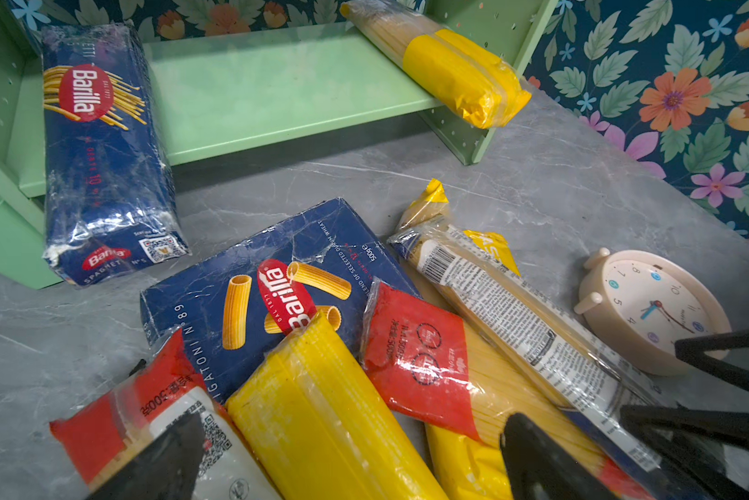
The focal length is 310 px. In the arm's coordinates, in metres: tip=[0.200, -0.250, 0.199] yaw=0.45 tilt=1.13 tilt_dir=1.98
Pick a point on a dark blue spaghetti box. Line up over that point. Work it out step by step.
Dark blue spaghetti box: at (112, 221)
Spot straight below the gripper: (336, 472)
Gap right in the image ≈ -0.128 m
Gap up in the image ≈ 0.100 m
Image right, in the arm's axes = (cos(yaw), sin(yaw)) = (cos(0.45), sin(0.45)) = (0.900, 0.435)
Image up, in the arm's axes = (-sin(yaw), cos(yaw)) = (-0.435, 0.900)
Move = gap right × image right + gap up × image up = -0.128 × (0.900, 0.435) + 0.100 × (-0.435, 0.900) = (-0.159, 0.034) m
Target = tip + move = (0.200, -0.250) + (-0.159, 0.034) = (0.041, -0.216) m
Length of the move = √((-0.159)² + 0.034²) = 0.163 m
Lined up before the move (within 0.02 m)? 0.163 ≥ 0.02, so no
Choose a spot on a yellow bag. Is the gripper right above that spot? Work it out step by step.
Yellow bag: at (457, 70)
Spot straight below the gripper: (336, 472)
Gap right in the image ≈ 0.103 m
Gap up in the image ≈ 0.292 m
Image right, in the arm's axes = (cos(yaw), sin(yaw)) = (cos(0.45), sin(0.45)) = (0.900, 0.435)
Image up, in the arm's axes = (-sin(yaw), cos(yaw)) = (-0.435, 0.900)
Move = gap right × image right + gap up × image up = 0.103 × (0.900, 0.435) + 0.292 × (-0.435, 0.900) = (-0.034, 0.308) m
Target = tip + move = (0.200, -0.250) + (-0.034, 0.308) = (0.166, 0.058) m
Length of the move = √((-0.034)² + 0.308²) = 0.310 m
Lined up (within 0.02 m)? 0.310 ≥ 0.02, so no
